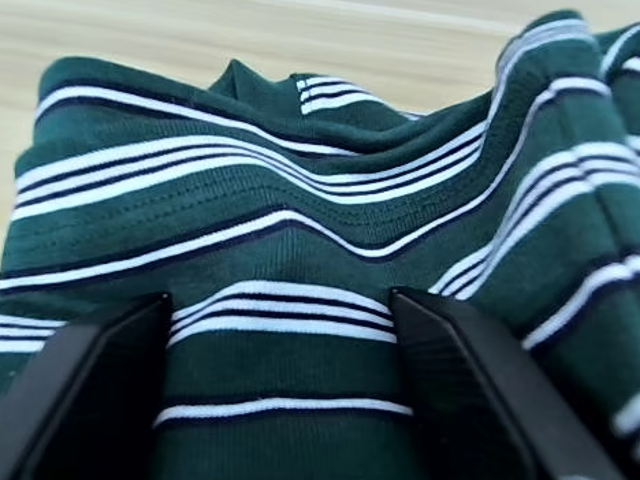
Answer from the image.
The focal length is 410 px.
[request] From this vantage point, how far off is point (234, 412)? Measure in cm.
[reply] 7.7 centimeters
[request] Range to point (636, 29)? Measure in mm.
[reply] 95 millimeters
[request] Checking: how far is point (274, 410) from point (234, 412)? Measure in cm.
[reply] 0.7 centimeters
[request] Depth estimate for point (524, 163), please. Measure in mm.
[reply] 88 millimeters
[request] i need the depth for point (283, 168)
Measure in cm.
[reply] 12.1 centimeters
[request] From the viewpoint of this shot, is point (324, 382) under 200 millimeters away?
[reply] yes
